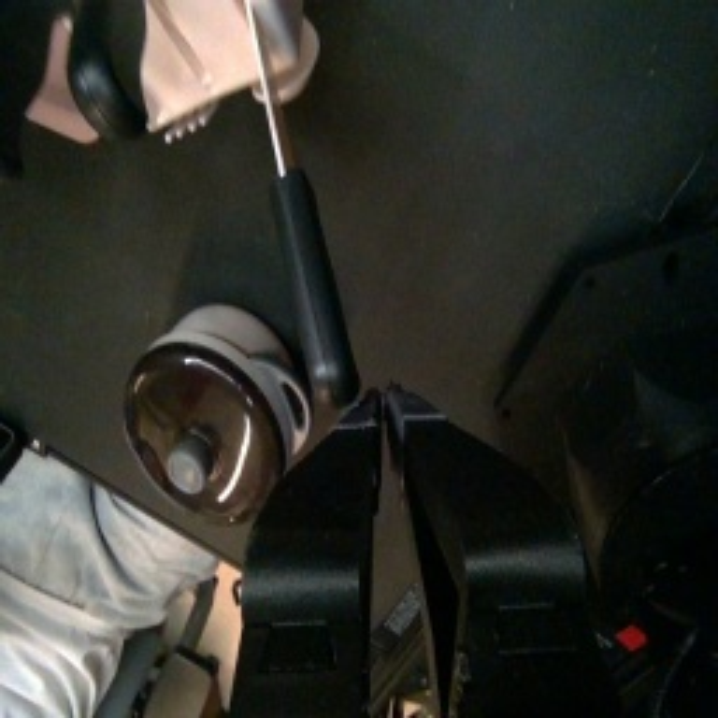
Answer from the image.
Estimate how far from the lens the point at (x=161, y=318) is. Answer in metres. 0.340 metres
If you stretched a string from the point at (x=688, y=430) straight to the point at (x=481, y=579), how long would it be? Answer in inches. 7.6 inches
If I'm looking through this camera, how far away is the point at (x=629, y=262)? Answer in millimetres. 250 millimetres
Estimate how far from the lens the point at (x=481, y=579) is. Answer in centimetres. 7.3 centimetres
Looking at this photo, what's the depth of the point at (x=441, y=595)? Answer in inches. 4.2 inches
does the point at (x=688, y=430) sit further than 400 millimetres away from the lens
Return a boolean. false
